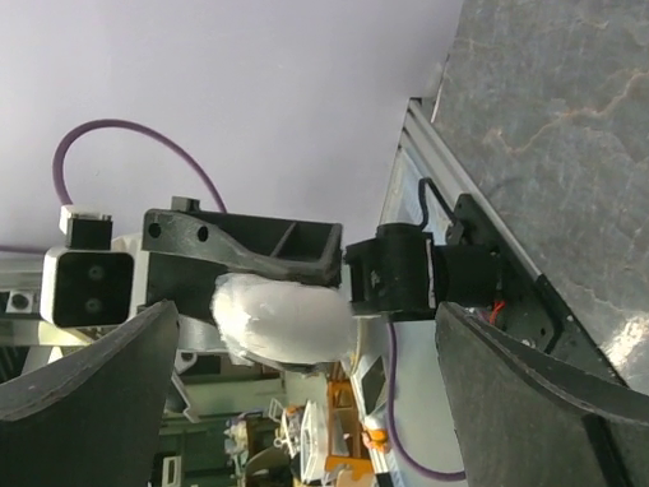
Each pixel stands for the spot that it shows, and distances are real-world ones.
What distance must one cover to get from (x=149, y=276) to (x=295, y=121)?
0.478 metres

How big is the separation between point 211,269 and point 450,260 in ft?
0.893

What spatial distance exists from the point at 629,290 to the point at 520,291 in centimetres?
11.1

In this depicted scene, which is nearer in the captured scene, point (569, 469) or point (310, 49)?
point (569, 469)

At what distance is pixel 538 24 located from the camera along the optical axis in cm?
42.7

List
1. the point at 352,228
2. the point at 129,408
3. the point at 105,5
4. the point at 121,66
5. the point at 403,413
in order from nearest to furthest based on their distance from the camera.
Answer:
the point at 129,408, the point at 105,5, the point at 121,66, the point at 403,413, the point at 352,228

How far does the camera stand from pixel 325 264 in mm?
187

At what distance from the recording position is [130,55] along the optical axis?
595 millimetres

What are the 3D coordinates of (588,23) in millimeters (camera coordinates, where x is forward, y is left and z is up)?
(371, -197, 164)

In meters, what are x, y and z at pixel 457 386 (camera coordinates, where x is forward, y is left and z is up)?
(0.125, -0.033, -0.036)

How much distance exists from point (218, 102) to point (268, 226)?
0.458m

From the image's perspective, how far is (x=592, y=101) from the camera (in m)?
0.370

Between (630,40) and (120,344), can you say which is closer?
(120,344)

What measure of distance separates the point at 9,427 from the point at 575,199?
40.6 cm

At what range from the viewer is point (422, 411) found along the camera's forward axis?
68.7 cm

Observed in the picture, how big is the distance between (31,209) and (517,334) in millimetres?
665

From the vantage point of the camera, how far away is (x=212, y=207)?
2.499 ft

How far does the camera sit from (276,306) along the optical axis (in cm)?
15.1

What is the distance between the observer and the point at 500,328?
47.9 cm

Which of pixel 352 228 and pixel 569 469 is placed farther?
pixel 352 228

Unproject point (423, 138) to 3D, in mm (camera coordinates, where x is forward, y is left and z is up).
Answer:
(659, -131, 139)

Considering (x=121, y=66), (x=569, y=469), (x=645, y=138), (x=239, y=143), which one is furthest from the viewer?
(x=239, y=143)

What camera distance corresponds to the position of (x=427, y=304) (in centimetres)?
43.3
